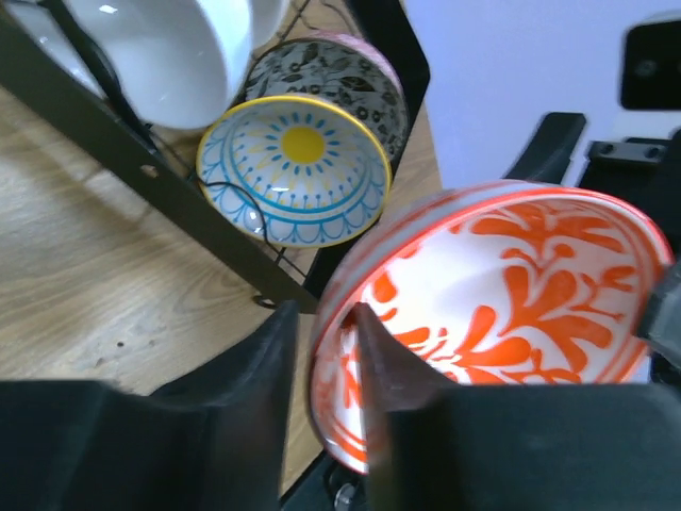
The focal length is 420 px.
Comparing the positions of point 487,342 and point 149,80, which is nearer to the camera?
point 487,342

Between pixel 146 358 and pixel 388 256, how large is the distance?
212 millimetres

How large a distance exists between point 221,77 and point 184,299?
15.5cm

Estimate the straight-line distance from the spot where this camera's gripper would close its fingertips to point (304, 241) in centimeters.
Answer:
16.8

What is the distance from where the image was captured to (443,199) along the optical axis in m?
0.12

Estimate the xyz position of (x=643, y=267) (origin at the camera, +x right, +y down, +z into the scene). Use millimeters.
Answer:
(92, 2, 126)

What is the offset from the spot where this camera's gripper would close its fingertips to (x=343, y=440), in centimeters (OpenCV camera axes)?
(0.6, 4.0, -1.2)

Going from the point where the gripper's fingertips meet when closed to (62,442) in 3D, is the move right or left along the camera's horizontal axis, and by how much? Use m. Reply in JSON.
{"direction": "left", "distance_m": 0.016}

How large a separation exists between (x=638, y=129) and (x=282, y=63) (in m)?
0.42

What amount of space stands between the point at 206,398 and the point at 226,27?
0.15 metres

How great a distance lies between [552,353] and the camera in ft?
0.54

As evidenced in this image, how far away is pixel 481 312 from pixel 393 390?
0.11m

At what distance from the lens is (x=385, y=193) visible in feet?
0.89

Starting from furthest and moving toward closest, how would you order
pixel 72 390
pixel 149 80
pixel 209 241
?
pixel 209 241 → pixel 149 80 → pixel 72 390

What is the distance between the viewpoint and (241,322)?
0.32 m

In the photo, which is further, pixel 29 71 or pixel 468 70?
pixel 468 70

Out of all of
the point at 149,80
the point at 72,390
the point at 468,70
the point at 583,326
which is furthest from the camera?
the point at 468,70

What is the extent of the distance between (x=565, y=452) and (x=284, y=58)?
0.29 m

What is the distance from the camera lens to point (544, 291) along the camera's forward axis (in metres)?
0.16

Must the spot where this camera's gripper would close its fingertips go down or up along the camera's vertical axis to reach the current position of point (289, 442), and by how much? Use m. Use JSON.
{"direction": "down", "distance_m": 0.136}

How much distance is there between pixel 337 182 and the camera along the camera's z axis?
11.97 inches

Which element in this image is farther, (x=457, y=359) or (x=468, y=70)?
(x=468, y=70)

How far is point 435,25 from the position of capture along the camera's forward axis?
1.739ft

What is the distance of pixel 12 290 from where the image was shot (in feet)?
0.68

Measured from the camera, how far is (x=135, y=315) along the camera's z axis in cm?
25.6

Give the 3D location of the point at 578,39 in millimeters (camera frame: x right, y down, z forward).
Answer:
(262, -245, 458)

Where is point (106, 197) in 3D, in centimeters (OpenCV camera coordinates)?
(-14.0, -3.7, 24.4)
